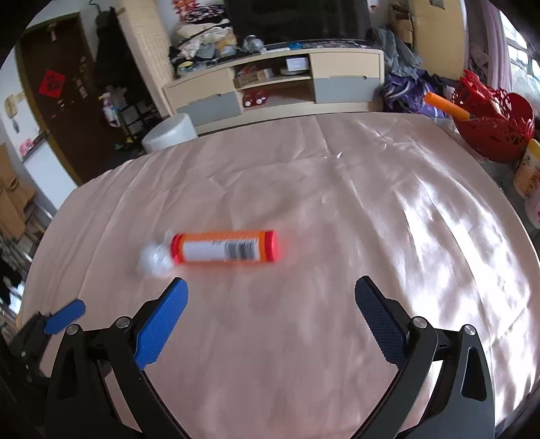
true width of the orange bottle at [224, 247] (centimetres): 2.6
